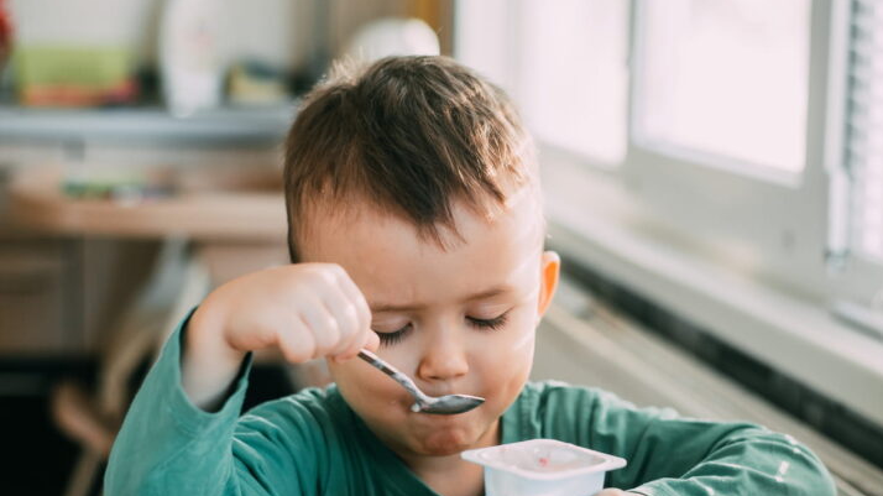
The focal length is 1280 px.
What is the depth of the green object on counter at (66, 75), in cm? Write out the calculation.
Opposite edges: (15, 75), (134, 75)
Real size ~ 36.5 cm
Size in the image = 134 - 15 = 119 px
Distance from the camera = focal length * real size / size in the image = 1280 * 36.5 / 119 = 392.6 cm
